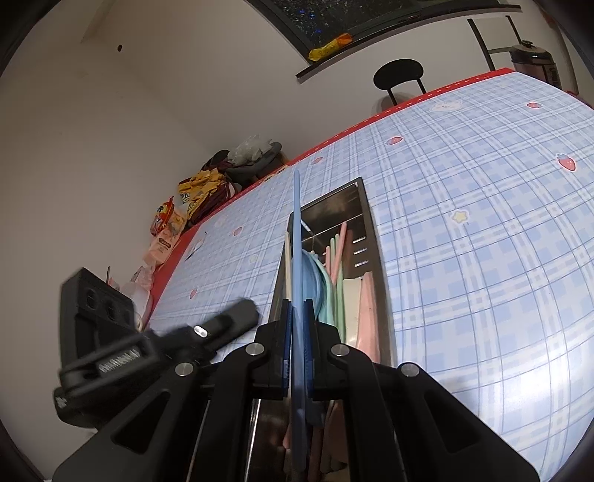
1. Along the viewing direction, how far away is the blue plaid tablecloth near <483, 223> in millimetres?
142 millimeters.
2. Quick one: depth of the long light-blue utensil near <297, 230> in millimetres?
154 millimeters.
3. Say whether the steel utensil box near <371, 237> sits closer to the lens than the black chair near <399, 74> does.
Yes.
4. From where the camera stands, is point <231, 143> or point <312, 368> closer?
Point <312, 368>.
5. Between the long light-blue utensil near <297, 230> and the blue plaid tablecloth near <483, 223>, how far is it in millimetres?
155 millimeters.
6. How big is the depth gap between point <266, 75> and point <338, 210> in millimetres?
699 millimeters.
